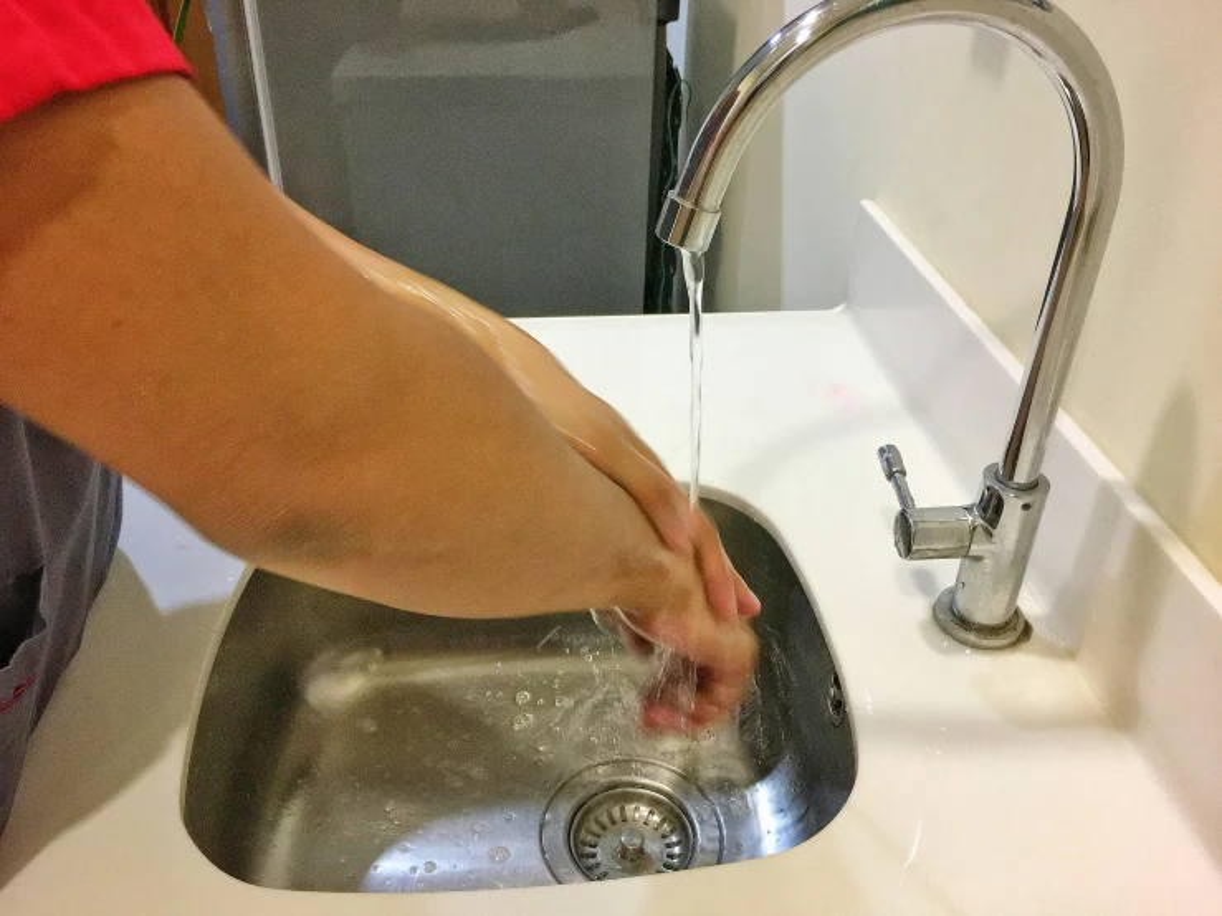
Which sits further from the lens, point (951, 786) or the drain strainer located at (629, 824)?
The drain strainer located at (629, 824).

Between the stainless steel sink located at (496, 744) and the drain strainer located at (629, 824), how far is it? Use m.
0.095 m.

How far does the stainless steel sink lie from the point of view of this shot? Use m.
0.905 m.

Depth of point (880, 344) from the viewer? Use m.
0.994 m.

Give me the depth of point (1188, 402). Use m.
0.697 m.

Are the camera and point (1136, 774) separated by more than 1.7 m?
No.

